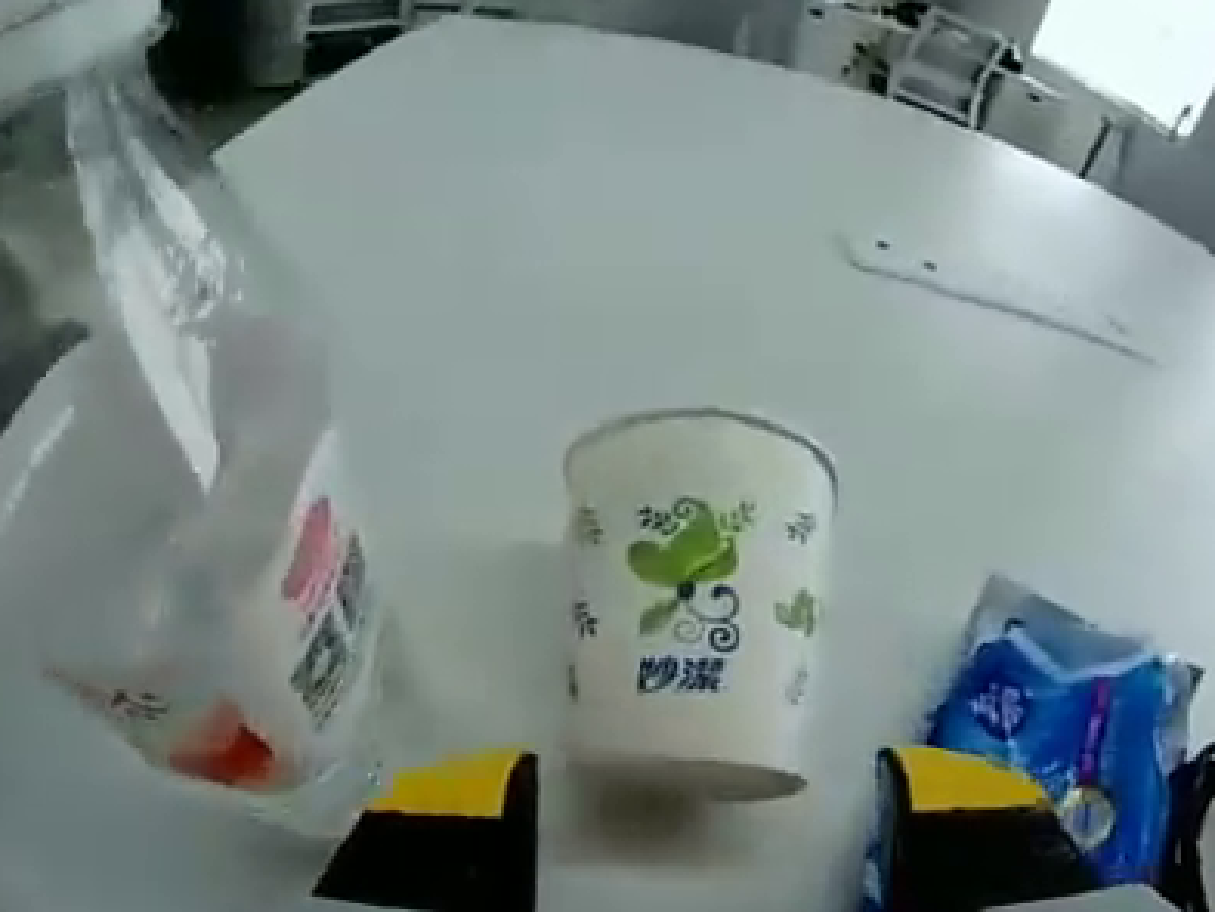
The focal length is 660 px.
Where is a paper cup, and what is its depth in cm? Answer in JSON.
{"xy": [694, 601], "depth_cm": 12.6}
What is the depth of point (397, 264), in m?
0.270
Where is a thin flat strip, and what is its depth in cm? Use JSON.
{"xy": [1000, 298], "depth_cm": 40.2}
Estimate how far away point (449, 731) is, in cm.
14.6
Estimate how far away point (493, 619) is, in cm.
17.1
